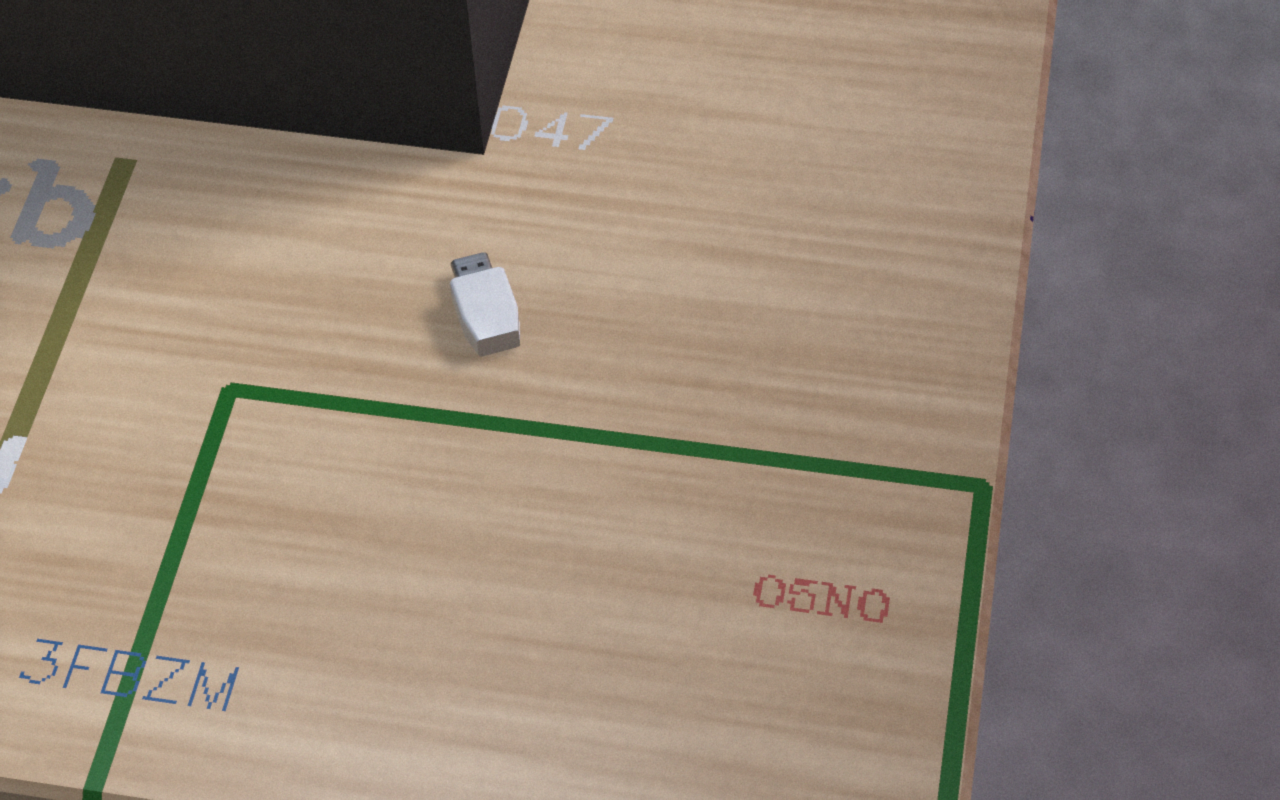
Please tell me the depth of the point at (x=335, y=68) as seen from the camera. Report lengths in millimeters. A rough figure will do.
538 mm
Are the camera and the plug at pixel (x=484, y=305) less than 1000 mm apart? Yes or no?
yes
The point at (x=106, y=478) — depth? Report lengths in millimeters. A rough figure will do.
502 mm
